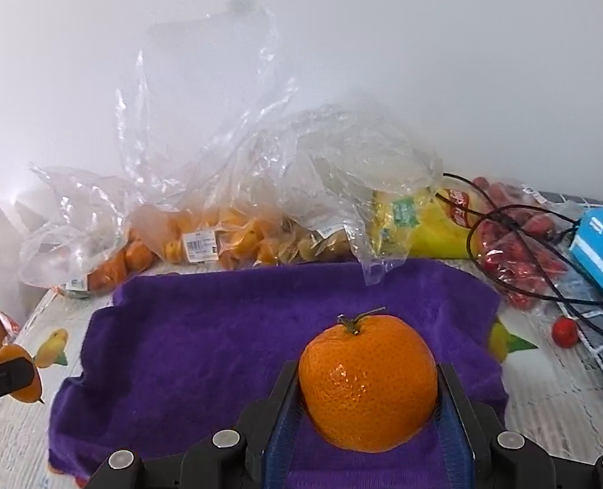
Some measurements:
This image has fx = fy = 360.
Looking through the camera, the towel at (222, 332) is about 13 in away.
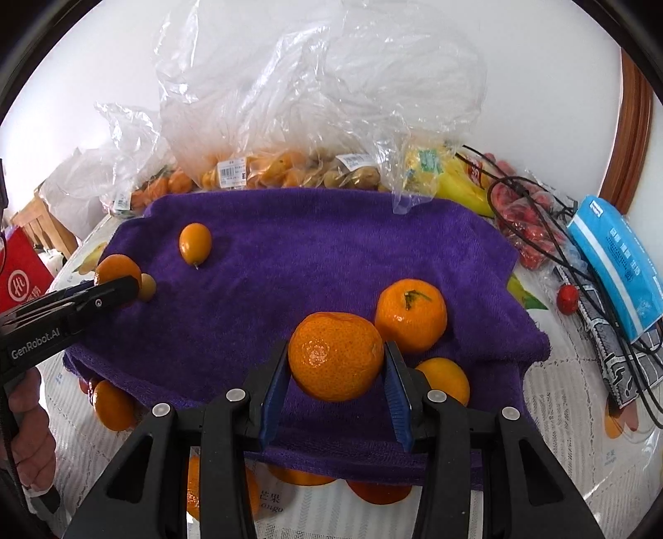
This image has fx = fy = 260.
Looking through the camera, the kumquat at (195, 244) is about 8 in away.
